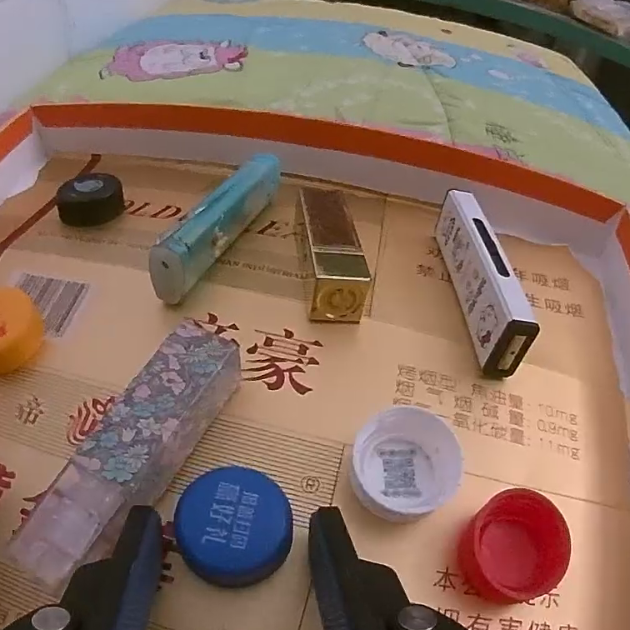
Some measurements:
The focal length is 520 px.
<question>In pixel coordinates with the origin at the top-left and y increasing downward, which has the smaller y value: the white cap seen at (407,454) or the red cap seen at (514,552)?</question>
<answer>the white cap</answer>
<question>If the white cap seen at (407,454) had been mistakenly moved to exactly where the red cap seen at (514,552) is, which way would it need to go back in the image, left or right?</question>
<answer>left</answer>
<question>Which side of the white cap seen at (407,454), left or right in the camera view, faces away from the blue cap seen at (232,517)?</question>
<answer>right</answer>
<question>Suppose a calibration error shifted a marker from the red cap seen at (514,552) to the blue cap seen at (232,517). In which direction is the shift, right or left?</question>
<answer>left</answer>
